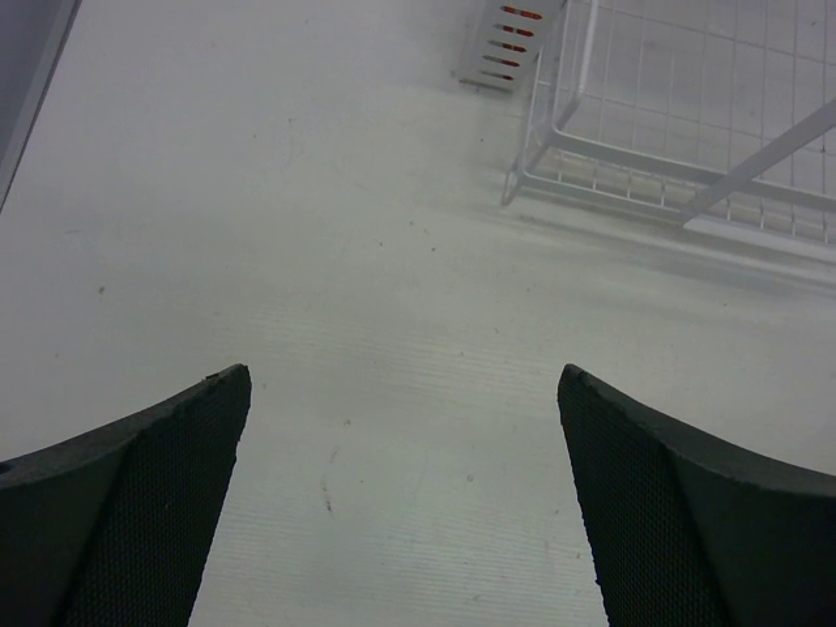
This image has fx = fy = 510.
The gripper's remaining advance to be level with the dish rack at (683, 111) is 33.9 centimetres.
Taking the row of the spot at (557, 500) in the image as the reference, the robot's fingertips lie above it.
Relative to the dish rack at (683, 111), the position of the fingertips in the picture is lower.
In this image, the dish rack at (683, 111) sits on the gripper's right.
